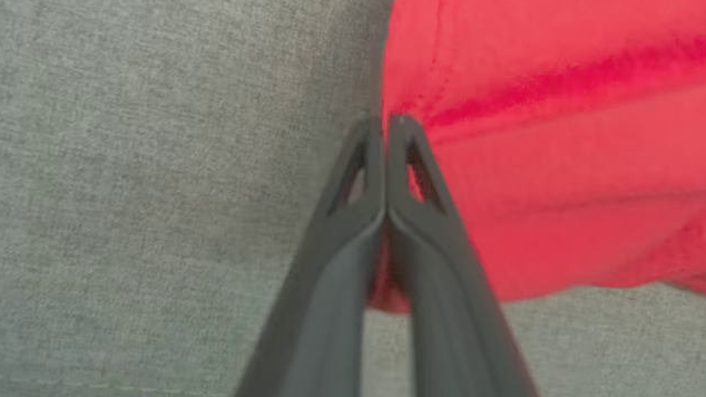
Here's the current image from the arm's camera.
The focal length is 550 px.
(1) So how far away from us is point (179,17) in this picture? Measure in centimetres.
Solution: Around 15.3 cm.
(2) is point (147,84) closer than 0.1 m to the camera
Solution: No.
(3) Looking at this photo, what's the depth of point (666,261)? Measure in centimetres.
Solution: Around 20.6 cm.
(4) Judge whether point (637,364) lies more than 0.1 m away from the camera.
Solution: Yes.
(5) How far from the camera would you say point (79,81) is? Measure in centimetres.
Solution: Around 14.7 cm.
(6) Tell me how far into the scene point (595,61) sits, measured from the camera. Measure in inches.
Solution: Around 7.1 in.
